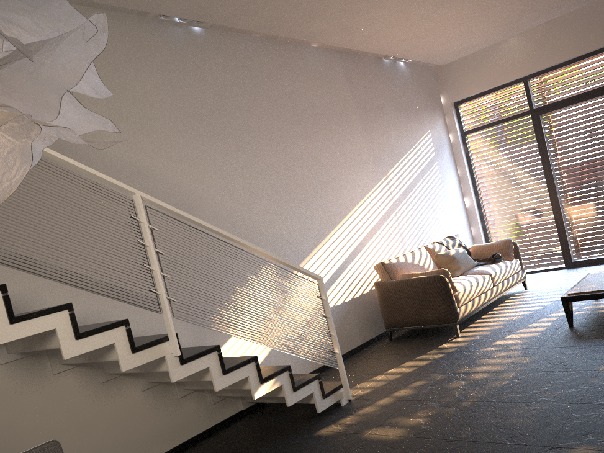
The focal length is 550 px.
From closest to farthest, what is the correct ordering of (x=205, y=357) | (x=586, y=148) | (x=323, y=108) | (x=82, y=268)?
(x=82, y=268)
(x=205, y=357)
(x=323, y=108)
(x=586, y=148)

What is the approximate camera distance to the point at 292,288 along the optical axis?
4110 mm

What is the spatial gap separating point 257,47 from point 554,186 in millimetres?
4928

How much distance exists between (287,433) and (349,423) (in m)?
0.48

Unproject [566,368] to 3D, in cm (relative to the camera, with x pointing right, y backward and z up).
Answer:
(195, -400, -105)

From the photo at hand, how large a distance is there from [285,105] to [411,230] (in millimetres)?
2617

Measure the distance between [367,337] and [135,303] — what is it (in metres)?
3.68

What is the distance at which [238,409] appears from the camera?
470 cm

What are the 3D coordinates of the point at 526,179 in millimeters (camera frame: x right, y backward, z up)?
(3429, -8417, 712)

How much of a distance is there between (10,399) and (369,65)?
584 centimetres

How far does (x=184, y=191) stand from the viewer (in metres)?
4.74

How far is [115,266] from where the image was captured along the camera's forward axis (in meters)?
3.08

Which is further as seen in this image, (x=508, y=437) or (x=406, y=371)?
(x=406, y=371)

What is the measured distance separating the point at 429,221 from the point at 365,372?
10.9 feet

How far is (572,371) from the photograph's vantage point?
154 inches

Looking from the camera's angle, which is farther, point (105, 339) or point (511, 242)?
point (511, 242)

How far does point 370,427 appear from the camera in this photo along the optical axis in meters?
3.76

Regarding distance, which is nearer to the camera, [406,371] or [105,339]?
[105,339]

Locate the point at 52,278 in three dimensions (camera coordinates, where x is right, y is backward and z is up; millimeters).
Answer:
(-1275, -2807, -265)

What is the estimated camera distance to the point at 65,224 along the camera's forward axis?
292 centimetres

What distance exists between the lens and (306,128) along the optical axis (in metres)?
6.18

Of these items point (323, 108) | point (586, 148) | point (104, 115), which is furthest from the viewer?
point (586, 148)

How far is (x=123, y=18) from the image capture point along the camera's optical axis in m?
4.63
